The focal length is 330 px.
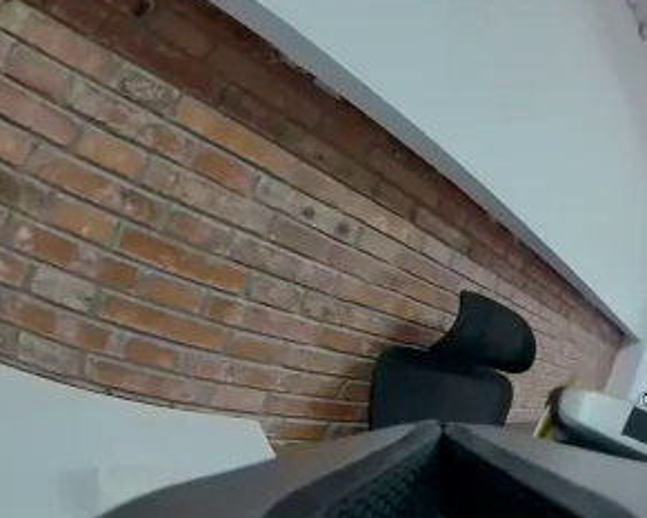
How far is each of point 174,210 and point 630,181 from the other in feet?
5.89

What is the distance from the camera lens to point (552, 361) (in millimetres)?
1312

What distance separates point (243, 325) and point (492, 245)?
760 millimetres

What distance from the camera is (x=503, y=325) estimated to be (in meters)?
0.76

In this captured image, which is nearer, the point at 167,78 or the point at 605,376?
the point at 167,78

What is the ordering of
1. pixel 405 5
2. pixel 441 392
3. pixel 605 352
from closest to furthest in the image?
pixel 405 5 → pixel 441 392 → pixel 605 352

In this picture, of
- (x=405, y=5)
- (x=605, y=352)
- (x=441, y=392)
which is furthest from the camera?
(x=605, y=352)

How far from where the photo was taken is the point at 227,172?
63.6cm

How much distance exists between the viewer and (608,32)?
2.857 feet

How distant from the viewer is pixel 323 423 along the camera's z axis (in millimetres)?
815

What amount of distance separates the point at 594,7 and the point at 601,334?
1829 mm

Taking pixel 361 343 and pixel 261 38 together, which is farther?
pixel 361 343

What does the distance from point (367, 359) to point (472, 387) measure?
12.30 inches

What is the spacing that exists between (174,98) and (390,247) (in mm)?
549

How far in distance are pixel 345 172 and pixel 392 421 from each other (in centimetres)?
57.3

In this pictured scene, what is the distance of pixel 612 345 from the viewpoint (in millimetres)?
1730

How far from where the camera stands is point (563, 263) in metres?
0.97

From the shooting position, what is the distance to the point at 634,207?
1208mm

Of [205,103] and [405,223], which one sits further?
[405,223]

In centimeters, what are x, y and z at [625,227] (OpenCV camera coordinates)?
(144.4, -16.0, 118.8)

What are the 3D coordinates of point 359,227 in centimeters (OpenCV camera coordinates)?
(7.8, -7.1, 76.5)

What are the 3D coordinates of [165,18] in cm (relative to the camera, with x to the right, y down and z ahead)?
(-30.4, -41.0, 53.5)

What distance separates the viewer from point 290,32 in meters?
0.51
